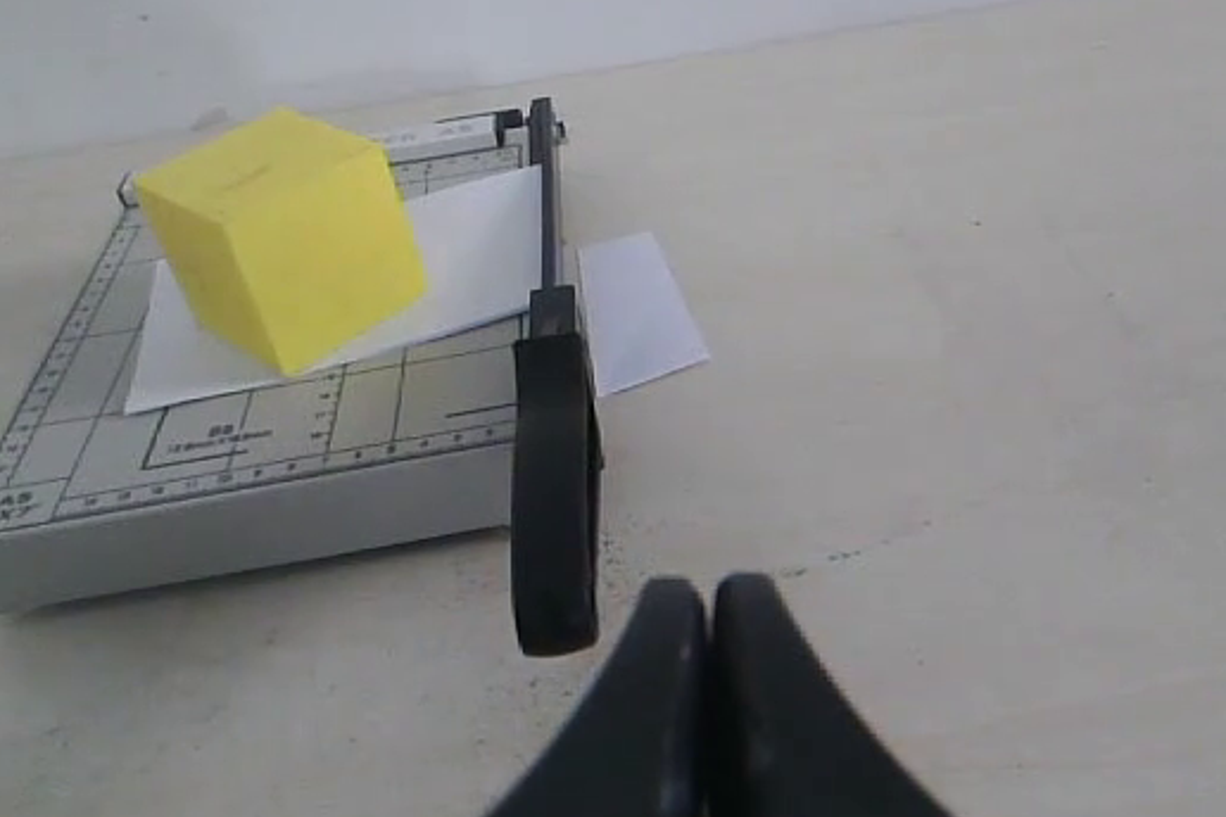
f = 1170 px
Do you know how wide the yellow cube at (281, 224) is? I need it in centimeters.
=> It's about 8.1cm across.
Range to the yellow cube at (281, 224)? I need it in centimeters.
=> Depth: 36.9cm.
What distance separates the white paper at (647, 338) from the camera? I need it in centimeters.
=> It's 44.8cm away.
